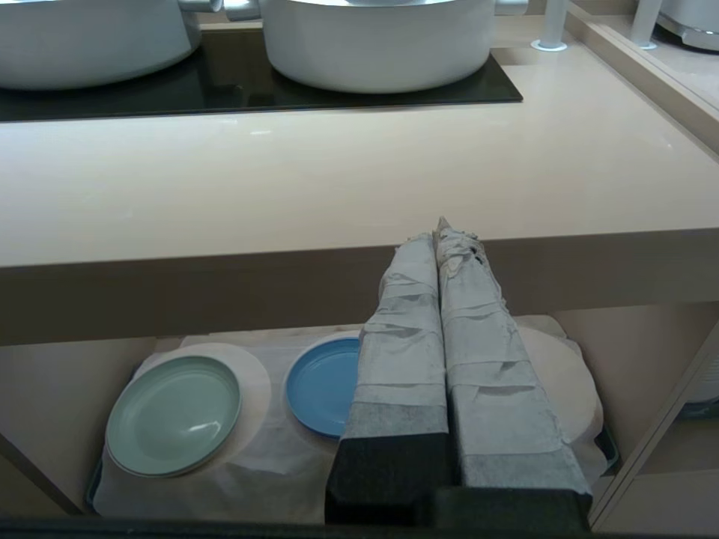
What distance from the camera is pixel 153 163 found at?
0.502 m

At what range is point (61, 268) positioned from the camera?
0.391 meters

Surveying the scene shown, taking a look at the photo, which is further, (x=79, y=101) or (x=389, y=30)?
(x=79, y=101)

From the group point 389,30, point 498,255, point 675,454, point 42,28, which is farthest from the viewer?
point 675,454

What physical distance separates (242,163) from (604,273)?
1.193ft

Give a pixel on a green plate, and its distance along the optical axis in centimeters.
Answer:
[172,414], 75.5 centimeters

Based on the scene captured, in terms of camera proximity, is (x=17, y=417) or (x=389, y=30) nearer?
(x=389, y=30)

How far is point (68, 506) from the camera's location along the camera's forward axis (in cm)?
67.4

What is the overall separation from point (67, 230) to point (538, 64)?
0.625 metres

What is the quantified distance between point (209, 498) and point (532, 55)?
798 mm

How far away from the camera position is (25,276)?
39.5 cm

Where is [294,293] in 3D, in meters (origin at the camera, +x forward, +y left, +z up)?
(0.414, 0.055, -0.020)

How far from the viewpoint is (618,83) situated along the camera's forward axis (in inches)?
24.26

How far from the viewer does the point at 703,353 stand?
0.512 metres

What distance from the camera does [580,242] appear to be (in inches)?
15.22

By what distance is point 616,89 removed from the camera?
60.4 centimetres

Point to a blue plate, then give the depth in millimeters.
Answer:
(323, 385), 777 millimeters

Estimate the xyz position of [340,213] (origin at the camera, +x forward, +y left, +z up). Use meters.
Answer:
(0.421, 0.016, 0.048)

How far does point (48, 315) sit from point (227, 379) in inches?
14.97
